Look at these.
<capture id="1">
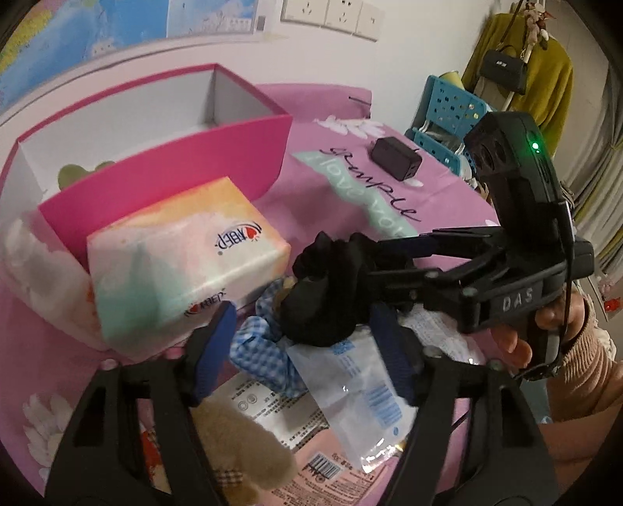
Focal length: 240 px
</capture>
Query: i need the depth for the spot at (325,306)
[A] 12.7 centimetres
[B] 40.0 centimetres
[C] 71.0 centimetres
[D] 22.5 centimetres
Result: [A]
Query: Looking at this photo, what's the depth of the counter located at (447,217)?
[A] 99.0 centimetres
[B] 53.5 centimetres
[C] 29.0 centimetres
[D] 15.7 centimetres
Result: [C]
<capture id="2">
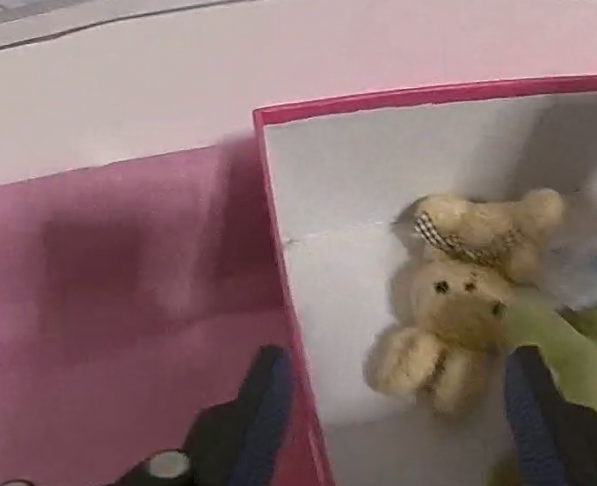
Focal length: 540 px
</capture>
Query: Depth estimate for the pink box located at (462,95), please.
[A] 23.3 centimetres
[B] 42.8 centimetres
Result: [A]
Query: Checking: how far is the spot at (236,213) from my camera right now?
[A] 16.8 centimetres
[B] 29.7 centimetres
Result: [B]
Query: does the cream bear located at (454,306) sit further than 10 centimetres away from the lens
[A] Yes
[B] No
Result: [A]
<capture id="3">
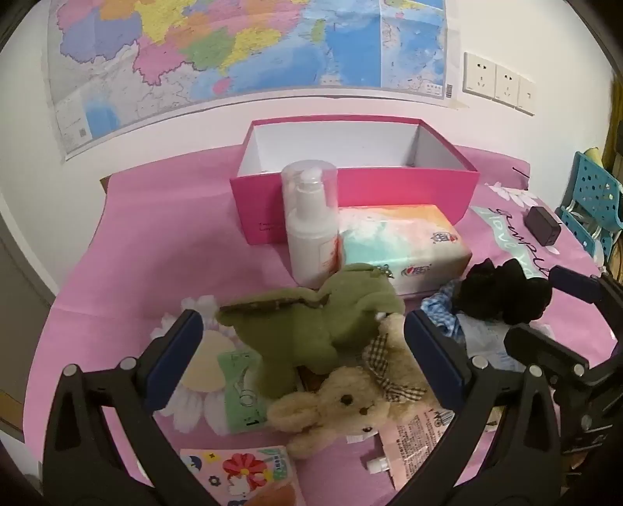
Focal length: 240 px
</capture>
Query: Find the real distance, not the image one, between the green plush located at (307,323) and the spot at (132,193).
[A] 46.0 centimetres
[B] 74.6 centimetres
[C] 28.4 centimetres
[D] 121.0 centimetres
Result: [A]
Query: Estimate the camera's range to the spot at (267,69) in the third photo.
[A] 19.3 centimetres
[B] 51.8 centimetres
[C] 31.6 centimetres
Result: [C]
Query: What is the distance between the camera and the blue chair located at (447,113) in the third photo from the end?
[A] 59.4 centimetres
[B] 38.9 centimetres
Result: [A]
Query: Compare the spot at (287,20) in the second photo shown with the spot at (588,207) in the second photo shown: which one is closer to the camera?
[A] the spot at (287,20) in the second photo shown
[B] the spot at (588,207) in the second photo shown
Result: [A]
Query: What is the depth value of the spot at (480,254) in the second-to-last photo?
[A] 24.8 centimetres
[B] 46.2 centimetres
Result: [A]
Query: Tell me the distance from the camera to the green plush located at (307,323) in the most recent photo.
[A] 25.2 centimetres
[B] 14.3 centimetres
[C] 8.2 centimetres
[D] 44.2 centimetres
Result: [B]
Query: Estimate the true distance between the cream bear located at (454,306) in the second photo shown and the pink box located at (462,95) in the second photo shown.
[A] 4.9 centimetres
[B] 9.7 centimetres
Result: [B]
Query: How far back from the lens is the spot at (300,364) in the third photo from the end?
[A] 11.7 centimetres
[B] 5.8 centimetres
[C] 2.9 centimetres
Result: [A]
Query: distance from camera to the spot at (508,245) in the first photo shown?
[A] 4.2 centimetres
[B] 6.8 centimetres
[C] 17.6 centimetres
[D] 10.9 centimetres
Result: [D]
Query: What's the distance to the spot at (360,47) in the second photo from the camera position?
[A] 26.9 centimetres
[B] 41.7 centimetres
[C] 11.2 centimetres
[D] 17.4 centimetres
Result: [A]
